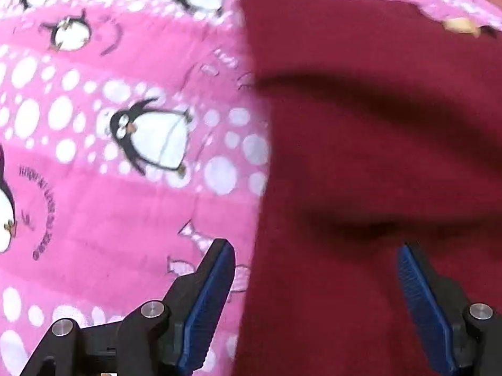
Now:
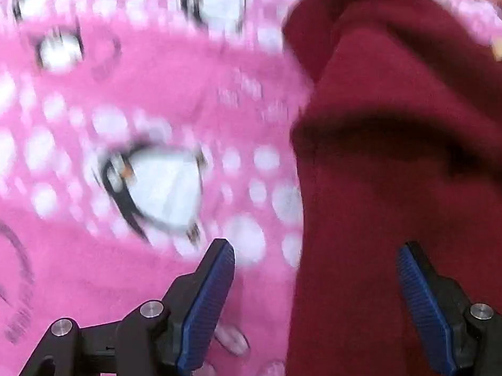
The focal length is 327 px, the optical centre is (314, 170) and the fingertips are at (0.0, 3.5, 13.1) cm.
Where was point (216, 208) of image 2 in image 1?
[199, 152]
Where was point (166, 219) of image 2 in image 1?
[161, 162]
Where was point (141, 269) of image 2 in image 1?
[140, 198]
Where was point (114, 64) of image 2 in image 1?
[118, 45]
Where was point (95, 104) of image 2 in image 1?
[104, 77]
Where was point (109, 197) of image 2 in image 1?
[117, 146]
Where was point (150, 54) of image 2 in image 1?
[147, 36]
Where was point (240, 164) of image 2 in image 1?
[218, 120]
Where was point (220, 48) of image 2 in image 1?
[203, 31]
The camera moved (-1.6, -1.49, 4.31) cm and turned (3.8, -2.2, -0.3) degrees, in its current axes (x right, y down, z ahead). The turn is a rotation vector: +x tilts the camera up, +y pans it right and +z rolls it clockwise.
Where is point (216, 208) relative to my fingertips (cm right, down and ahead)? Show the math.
Same point in image 1: (199, 152)
Lens distortion: small
Corrected for the turn = (199, 152) rotated by (-3.8, 2.2, 0.3) degrees = (213, 173)
Parallax in y = 173 − 208 = -35 px
Pixels from centre = 173 − 170 = 3 px
Depth = (focal length × move down − pixels from centre × move ahead) / parallax = (327 × (-1.49) − 3 × 4.31) / (-35) = (-487.23 − 12.93) / (-35) = -500.16 / (-35) = 14.3 cm
Right of the camera ≈ -4.5 cm
Down from the camera ≈ 1.7 cm
Offset = (right, down, depth) − fingertips = (-4.5, 1.7, 14.3) − (0.0, 3.5, 13.1) = (-4.5, -1.8, 1.2) cm
Between the fingers? no
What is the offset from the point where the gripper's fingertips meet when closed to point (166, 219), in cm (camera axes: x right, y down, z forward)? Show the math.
Same point in image 1: (161, 162)
Lens distortion: too large to triangulate
Depth ≈ 12.7 cm
Right of the camera ≈ -6.3 cm
Down from the camera ≈ 2.1 cm
Offset = (right, down, depth) − fingertips = (-6.3, 2.1, 12.7) − (0.0, 3.5, 13.1) = (-6.3, -1.4, -0.4) cm
Between the fingers? no
